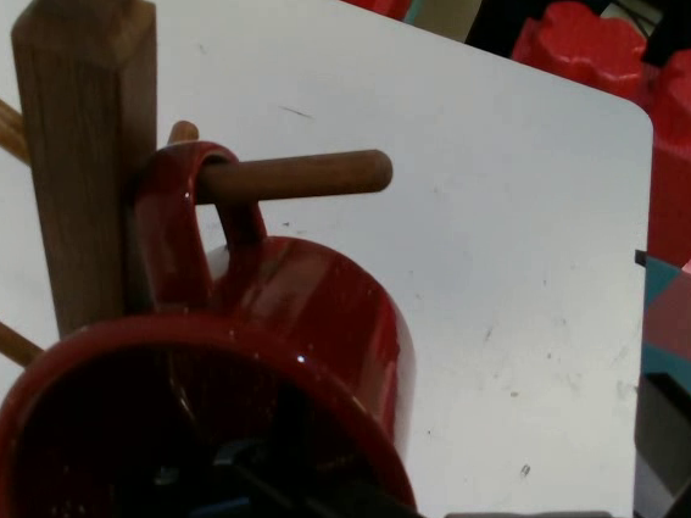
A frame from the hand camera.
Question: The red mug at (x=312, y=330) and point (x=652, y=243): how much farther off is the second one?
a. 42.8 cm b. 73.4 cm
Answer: b

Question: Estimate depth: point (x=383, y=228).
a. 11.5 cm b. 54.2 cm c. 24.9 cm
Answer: b

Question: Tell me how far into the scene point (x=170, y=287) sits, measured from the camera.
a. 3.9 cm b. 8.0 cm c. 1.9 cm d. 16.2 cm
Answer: d

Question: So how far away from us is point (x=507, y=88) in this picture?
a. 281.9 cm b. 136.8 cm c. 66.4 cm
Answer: c

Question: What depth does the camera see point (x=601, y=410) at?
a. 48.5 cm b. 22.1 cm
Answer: a

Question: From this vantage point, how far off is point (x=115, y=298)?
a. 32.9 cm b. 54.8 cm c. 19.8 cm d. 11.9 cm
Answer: c

